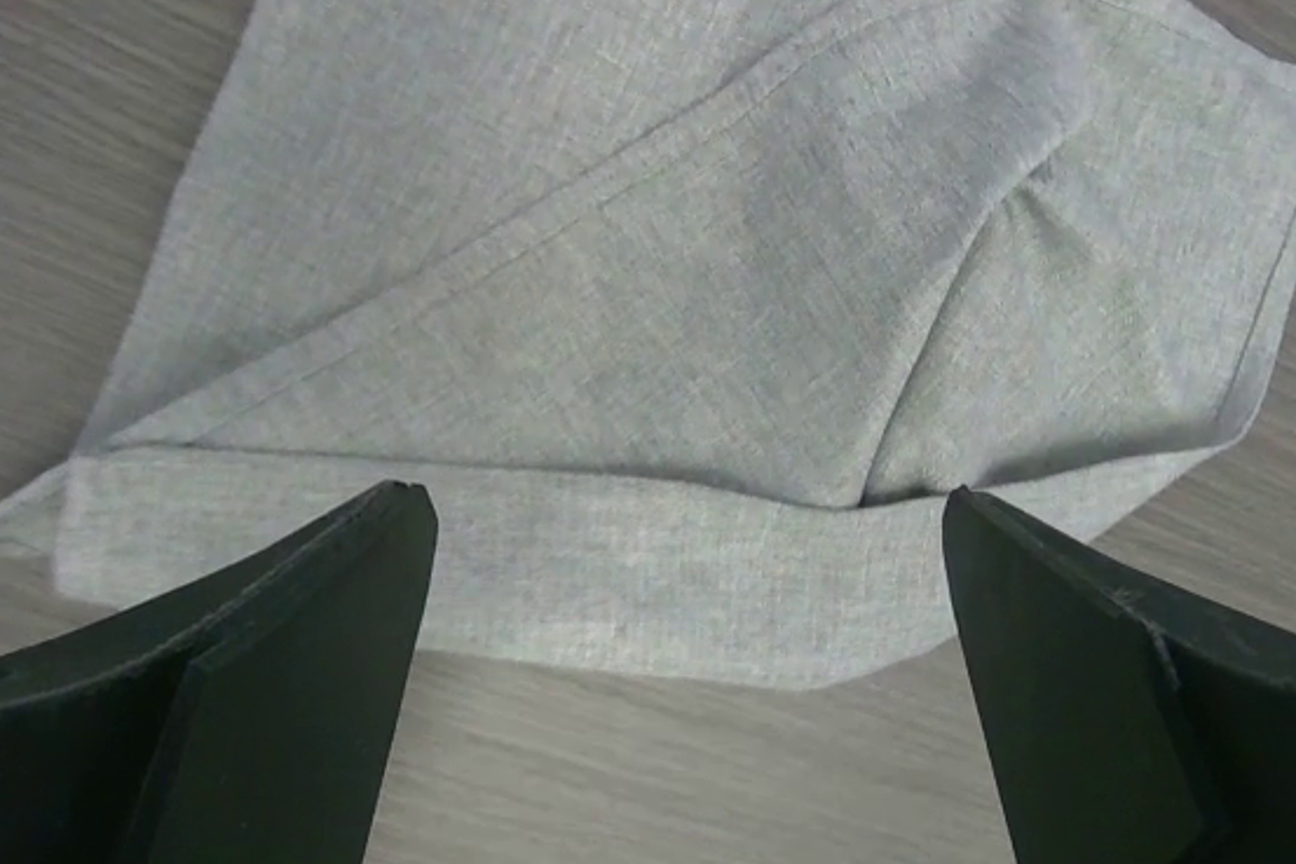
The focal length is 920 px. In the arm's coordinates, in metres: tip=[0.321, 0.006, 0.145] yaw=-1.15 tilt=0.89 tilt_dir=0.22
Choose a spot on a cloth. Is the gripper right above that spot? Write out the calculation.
Cloth: pixel (687, 221)
Where the gripper would land: (589, 456)
Error right in the image ≈ 0.029 m
Error up in the image ≈ 0.070 m
Image right, in the arm's axes = (cos(yaw), sin(yaw)) = (cos(-1.15), sin(-1.15)) = (0.408, -0.913)
Image up, in the arm's axes = (-sin(yaw), cos(yaw)) = (0.913, 0.408)
Move = error right × image right + error up × image up = 0.029 × (0.408, -0.913) + 0.070 × (0.913, 0.408) = (0.076, 0.002) m
Goal = tip + move = (0.321, 0.006) + (0.076, 0.002) = (0.397, 0.008) m
Distance to move = √(0.076² + 0.002²) = 0.076 m
Lined up (within 0.02 m)? 0.076 ≥ 0.02, so no
